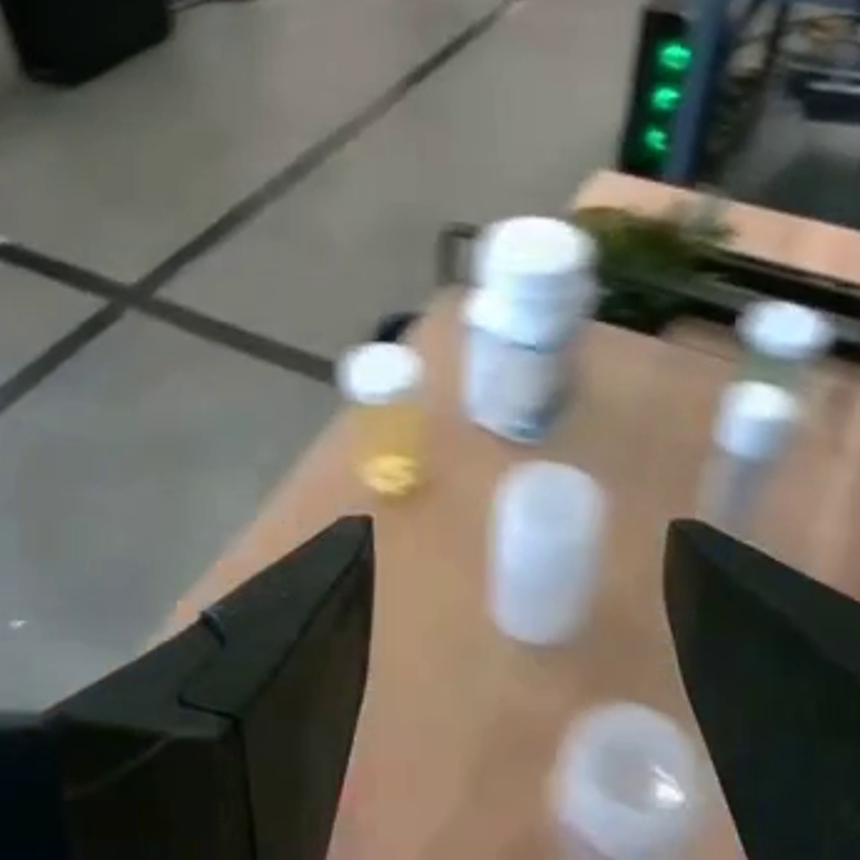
Is the separation between the small pale bottle at pixel (382, 365) and the tool tip below 40 cm? Answer yes or no.
Answer:
yes
